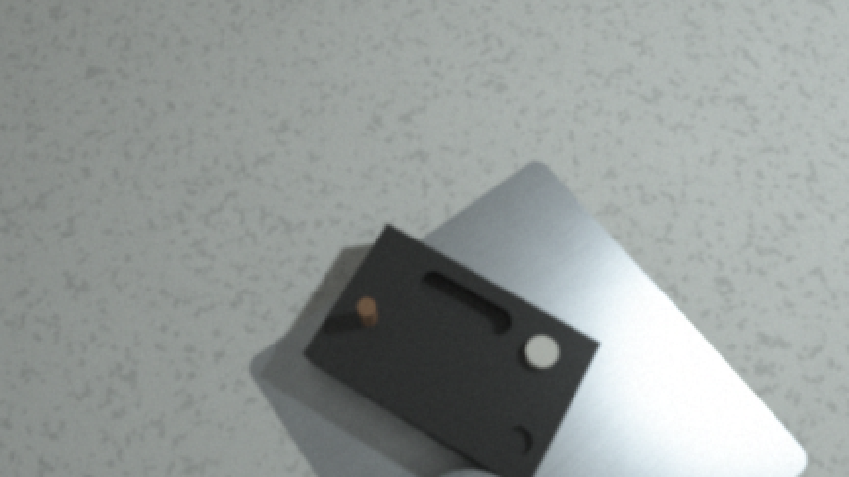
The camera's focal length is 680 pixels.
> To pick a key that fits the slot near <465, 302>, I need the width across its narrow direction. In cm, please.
~1.8cm.
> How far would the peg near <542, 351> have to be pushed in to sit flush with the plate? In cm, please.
~0.7cm.
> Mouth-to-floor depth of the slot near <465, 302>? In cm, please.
~1.4cm.
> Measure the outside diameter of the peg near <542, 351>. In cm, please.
~2.0cm.
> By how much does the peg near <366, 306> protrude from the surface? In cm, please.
~2.9cm.
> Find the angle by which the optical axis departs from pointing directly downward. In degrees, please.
~20 degrees.
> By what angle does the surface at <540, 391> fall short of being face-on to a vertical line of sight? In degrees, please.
~0 degrees.
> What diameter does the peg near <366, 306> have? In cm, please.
~1.1cm.
